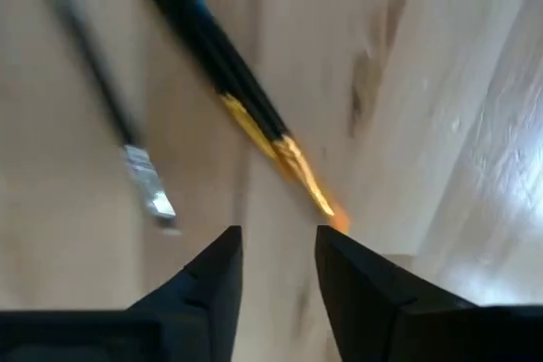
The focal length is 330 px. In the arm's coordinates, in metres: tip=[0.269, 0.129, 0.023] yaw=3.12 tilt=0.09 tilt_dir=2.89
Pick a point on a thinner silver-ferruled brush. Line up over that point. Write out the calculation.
Thinner silver-ferruled brush: pixel (70, 18)
Where the gripper would land: (272, 198)
Gap right in the image ≈ -0.066 m
Gap up in the image ≈ 0.067 m
Image right, in the arm's axes = (cos(yaw), sin(yaw)) = (cos(3.12), sin(3.12)) = (-1.000, 0.022)
Image up, in the arm's axes = (-sin(yaw), cos(yaw)) = (-0.022, -1.000)
Move = gap right * image right + gap up * image up = -0.066 * (-1.000, 0.022) + 0.067 * (-0.022, -1.000) = (0.065, -0.068) m
New position = tip + move = (0.269, 0.129) + (0.065, -0.068) = (0.334, 0.061) m
Length of the move = sqrt(0.065^2 + (-0.068)^2) = 0.094 m
Lined up to begin with (within 0.02 m)? 0.094 >= 0.02, so no
